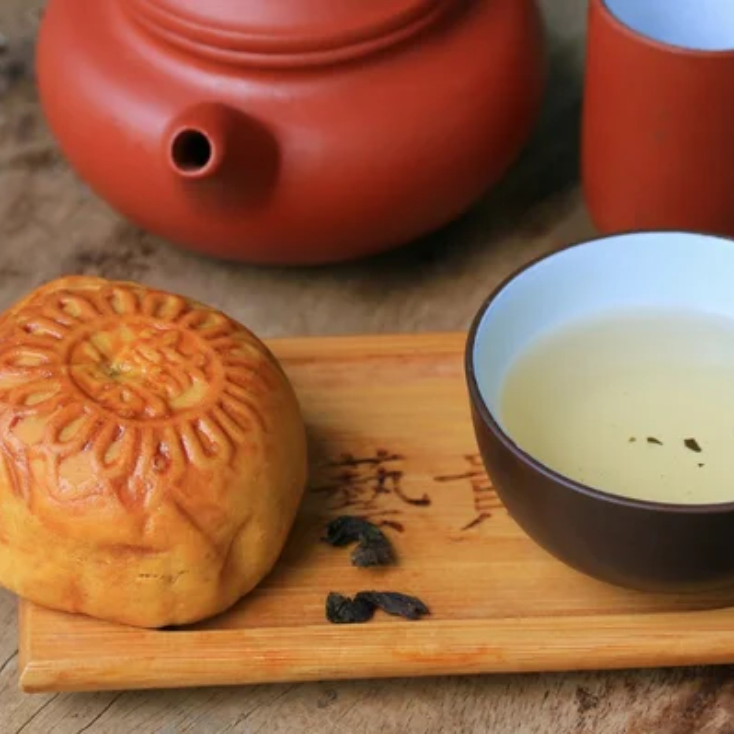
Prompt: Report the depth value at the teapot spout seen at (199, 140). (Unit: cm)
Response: About 42.0cm.

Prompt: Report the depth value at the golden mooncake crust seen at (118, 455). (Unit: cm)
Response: About 35.8cm.

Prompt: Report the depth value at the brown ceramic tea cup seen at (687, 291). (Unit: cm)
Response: About 40.2cm.

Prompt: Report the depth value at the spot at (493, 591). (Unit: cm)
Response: About 37.5cm.

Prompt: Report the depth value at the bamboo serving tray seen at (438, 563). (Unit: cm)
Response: About 38.0cm.

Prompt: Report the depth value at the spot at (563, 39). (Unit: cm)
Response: About 51.2cm.

